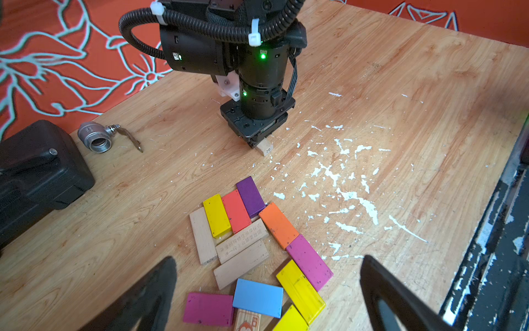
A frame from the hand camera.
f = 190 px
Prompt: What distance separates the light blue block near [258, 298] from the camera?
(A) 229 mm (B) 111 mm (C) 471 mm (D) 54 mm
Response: (A)

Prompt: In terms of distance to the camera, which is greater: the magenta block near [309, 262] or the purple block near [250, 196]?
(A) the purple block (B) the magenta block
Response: (A)

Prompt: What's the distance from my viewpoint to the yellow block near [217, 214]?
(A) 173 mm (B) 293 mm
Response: (B)

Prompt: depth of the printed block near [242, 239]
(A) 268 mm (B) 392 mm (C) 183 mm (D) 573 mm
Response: (A)

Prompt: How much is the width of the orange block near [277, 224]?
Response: 30 mm

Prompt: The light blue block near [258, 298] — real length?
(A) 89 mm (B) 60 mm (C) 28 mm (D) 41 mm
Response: (B)

